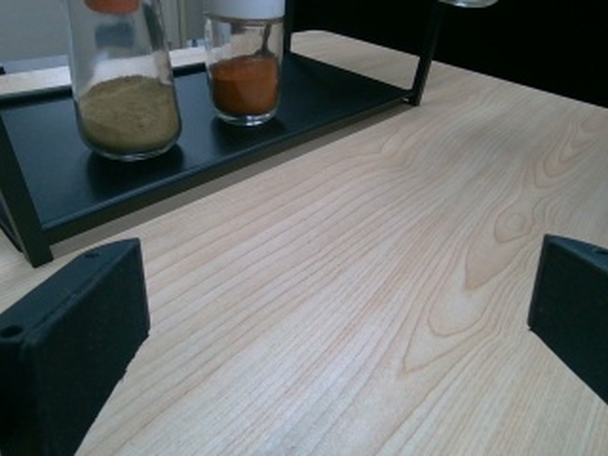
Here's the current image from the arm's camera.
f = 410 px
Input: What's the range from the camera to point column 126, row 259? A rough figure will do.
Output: About 8 cm from the camera.
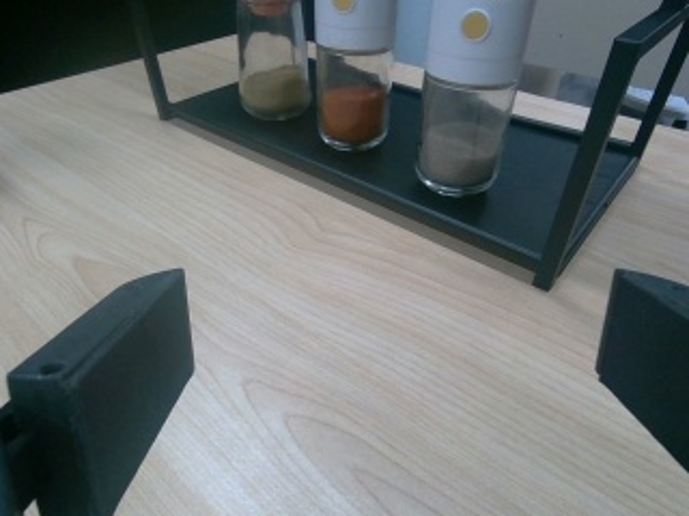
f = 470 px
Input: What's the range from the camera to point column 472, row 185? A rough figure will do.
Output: About 33 cm from the camera.
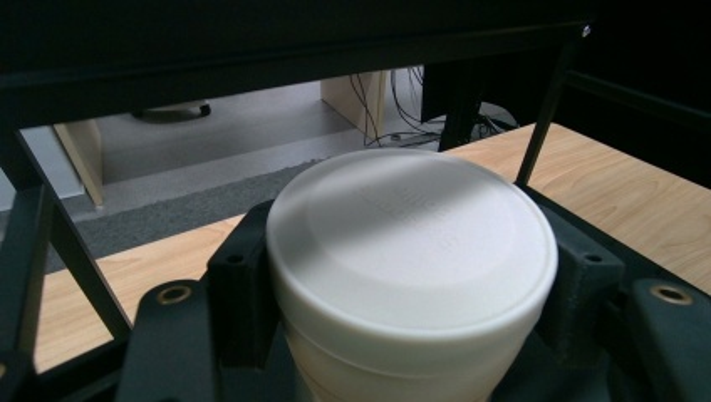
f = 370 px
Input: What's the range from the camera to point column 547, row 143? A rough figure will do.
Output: About 50 cm from the camera.
